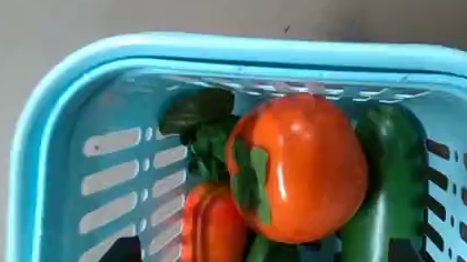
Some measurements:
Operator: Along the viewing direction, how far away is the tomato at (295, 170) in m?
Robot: 0.218
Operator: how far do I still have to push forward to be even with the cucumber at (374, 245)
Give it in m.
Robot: 0.096
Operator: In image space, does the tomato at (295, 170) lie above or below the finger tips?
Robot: above
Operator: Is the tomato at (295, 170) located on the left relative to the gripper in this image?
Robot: no
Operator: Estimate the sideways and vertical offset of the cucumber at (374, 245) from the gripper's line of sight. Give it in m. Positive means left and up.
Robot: (-0.057, -0.048)
